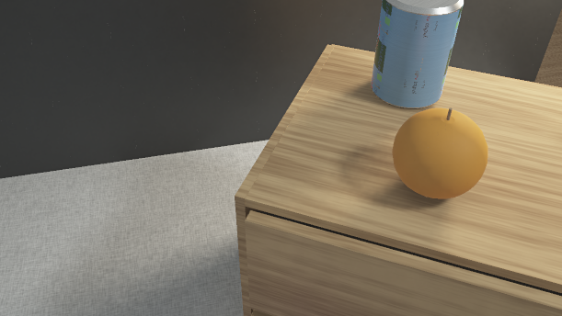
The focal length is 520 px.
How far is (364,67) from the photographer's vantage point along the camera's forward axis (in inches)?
23.01

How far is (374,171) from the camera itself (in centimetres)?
45.5

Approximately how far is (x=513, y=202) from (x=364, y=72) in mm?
223

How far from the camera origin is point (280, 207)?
423mm

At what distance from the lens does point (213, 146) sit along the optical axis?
36.36 inches

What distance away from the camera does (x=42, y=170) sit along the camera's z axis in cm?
87.4

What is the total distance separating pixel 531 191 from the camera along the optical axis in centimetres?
43.7

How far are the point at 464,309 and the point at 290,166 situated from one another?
18.2 cm

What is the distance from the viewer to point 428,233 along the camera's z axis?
40.2cm

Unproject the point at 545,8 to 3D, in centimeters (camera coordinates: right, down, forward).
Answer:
(46.4, -26.2, 89.2)

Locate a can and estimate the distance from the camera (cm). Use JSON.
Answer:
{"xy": [415, 41], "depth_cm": 47.1}

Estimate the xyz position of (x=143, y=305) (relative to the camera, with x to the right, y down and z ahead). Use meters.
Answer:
(-0.176, 0.190, 0.689)

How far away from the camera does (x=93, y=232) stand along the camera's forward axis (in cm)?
78.0
